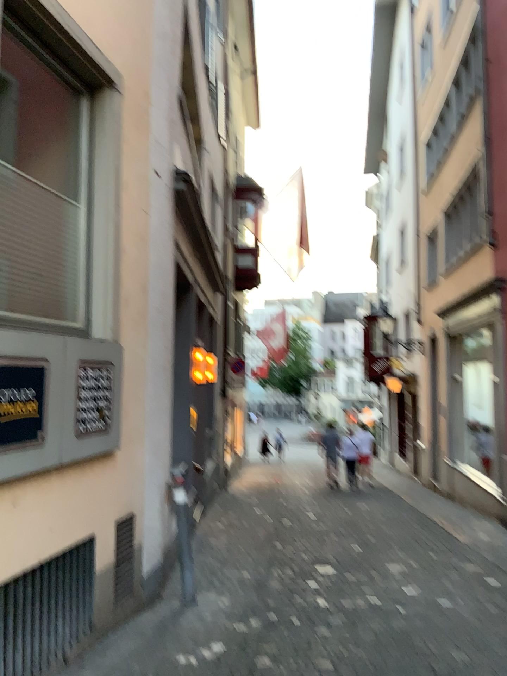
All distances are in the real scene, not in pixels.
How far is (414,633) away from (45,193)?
147 inches

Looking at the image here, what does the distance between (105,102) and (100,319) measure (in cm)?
149

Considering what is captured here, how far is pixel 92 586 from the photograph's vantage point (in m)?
3.43

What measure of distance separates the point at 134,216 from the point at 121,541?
2.29 meters

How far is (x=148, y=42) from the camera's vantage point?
4.30 metres

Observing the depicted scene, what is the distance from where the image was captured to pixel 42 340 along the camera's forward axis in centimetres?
295

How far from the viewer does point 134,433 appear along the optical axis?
4.03m

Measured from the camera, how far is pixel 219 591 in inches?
180

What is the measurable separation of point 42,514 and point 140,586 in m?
1.48

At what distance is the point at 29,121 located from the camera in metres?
3.87

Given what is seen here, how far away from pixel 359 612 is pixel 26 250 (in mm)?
3441

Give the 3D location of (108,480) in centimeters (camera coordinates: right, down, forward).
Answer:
(-93, 96, 361)

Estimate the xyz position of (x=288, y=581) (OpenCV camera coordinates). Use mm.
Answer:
(302, 2139, 4805)

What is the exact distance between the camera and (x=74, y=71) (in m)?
3.63

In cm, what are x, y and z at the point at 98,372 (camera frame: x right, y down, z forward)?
(-94, 25, 341)

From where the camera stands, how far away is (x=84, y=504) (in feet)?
10.9

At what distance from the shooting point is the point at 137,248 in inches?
164
